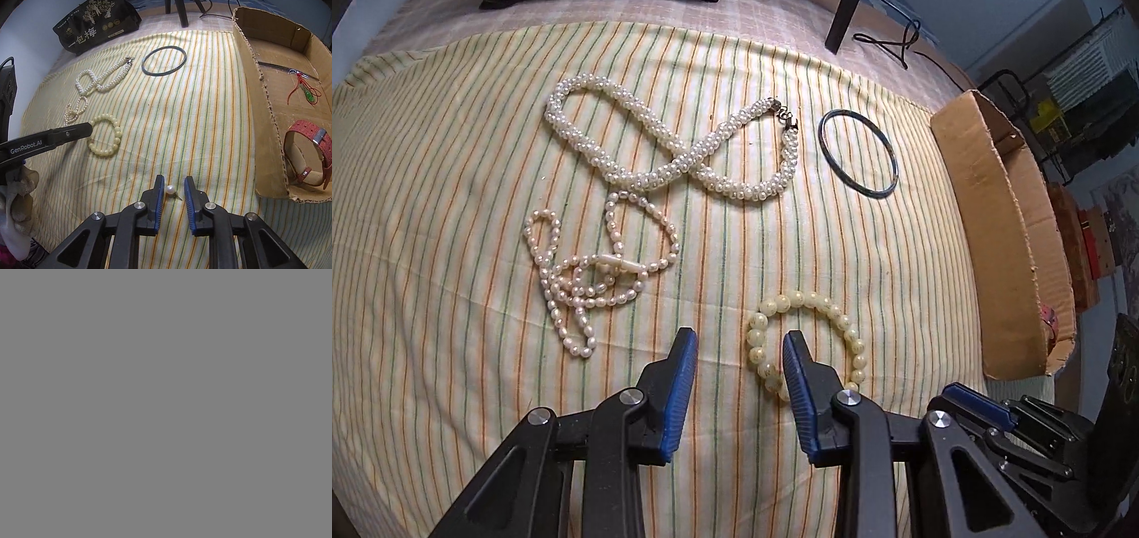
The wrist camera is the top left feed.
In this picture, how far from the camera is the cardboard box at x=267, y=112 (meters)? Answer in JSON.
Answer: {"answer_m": 0.071}
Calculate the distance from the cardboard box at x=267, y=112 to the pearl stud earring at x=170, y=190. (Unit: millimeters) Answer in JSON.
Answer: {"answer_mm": 102}
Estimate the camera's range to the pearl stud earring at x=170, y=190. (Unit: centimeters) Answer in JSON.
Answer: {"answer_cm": 12.0}
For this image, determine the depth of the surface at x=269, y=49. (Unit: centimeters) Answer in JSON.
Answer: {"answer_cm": 14.7}
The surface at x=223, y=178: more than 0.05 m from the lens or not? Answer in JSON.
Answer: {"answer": true}
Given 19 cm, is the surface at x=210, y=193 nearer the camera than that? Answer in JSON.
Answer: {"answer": true}
